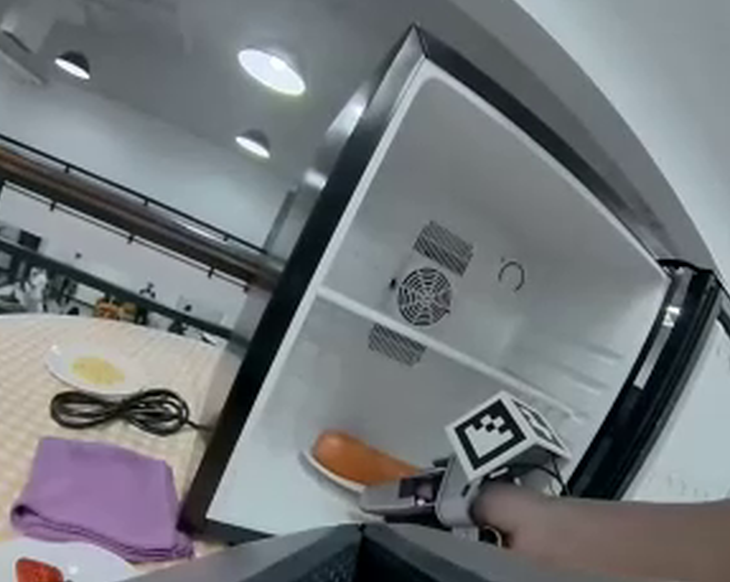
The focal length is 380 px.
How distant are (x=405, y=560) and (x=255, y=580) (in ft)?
0.117

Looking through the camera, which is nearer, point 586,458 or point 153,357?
point 586,458

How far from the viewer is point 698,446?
1.255 feet

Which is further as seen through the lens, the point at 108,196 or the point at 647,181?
the point at 647,181

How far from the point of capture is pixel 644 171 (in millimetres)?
1475

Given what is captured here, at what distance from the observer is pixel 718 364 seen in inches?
14.23

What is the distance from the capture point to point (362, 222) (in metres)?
0.466

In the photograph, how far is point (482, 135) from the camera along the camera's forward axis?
1.008ft

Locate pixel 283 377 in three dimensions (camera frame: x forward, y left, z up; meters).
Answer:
(0.463, 0.102, -0.107)

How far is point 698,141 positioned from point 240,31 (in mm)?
3320

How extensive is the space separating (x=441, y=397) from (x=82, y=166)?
541.9 centimetres

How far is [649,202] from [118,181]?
5.357 meters

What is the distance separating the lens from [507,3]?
3.543 feet

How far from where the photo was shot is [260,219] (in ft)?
16.717

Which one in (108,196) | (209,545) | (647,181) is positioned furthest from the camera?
(647,181)

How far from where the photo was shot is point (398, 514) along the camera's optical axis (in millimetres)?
316

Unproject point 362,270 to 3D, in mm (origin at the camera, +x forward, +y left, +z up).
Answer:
(475, 3, 25)

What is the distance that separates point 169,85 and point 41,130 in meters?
1.846

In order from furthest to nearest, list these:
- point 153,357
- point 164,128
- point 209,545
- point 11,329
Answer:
point 164,128 → point 153,357 → point 11,329 → point 209,545

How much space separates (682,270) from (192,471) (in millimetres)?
539

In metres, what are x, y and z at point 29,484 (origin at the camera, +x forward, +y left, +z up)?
(0.224, 0.270, -0.146)

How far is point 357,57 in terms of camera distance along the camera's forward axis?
286.7cm
